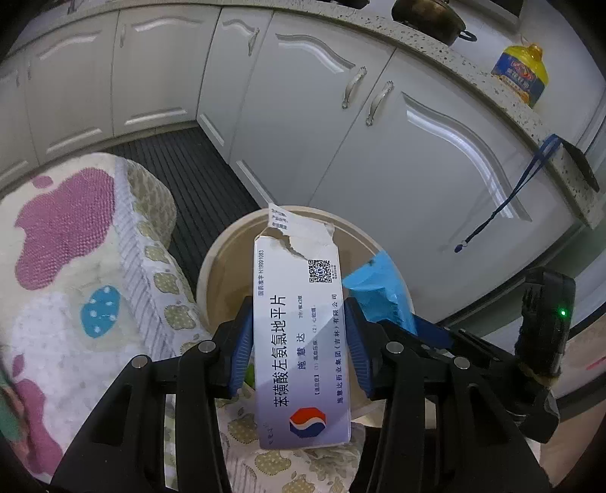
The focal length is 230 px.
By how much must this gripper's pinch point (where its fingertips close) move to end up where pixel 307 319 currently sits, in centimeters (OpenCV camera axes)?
(0.4, -0.1, -2.3)

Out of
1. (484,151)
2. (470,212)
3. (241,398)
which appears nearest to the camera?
(241,398)

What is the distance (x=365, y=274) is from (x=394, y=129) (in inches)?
13.41

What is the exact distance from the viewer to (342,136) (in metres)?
0.472

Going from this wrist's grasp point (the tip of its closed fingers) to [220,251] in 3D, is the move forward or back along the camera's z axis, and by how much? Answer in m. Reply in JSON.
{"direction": "forward", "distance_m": 0.106}

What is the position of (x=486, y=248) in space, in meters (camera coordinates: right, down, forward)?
(0.333, 0.000, 0.318)

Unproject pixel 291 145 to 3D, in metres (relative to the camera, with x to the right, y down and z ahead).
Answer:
(-0.024, -0.286, 0.605)

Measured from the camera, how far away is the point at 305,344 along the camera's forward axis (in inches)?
4.02

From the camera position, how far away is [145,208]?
0.268 meters

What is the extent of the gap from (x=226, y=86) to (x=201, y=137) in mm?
384

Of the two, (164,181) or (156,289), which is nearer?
(156,289)

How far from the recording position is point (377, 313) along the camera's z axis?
0.176 meters

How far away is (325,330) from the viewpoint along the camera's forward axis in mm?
107

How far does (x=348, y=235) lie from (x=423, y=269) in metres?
0.221

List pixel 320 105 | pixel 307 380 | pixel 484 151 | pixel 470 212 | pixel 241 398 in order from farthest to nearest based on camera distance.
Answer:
pixel 320 105, pixel 470 212, pixel 484 151, pixel 241 398, pixel 307 380

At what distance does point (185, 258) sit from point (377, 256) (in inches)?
25.38

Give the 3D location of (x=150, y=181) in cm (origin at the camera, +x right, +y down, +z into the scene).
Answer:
(-21.7, -9.8, 27.9)

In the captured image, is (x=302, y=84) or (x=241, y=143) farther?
(x=241, y=143)

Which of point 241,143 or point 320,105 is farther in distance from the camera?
point 241,143

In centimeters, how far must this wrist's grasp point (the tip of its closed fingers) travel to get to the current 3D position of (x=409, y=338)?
9.0

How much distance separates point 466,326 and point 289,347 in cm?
48.7

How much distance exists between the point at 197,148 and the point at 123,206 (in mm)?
1010

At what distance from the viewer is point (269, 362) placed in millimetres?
95

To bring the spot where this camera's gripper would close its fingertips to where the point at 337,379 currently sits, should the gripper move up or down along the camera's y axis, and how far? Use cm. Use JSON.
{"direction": "down", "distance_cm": 2.7}

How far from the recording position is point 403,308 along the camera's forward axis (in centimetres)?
17.4

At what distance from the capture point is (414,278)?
0.461 meters

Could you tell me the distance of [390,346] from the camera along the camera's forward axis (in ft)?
0.255
